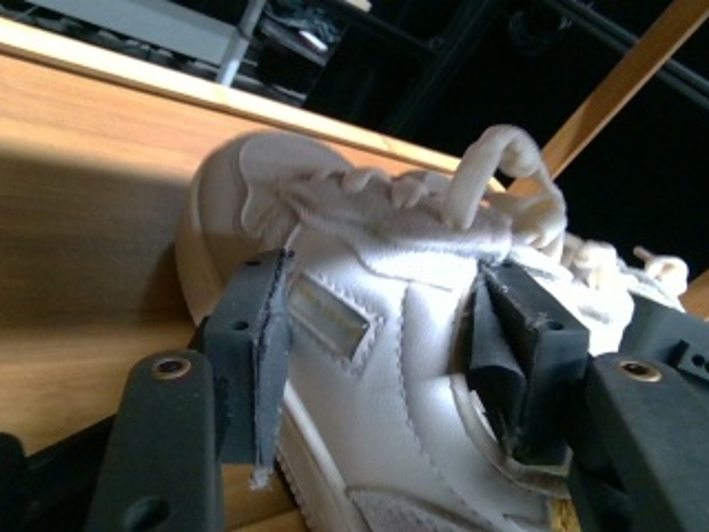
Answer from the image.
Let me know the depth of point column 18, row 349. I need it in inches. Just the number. 4.2
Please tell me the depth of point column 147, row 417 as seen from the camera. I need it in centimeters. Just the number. 5.8
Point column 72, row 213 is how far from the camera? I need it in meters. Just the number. 0.143
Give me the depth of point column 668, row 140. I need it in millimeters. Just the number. 1011
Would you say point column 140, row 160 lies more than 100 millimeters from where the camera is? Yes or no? yes
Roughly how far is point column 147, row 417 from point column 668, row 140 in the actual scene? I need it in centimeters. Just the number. 119.8
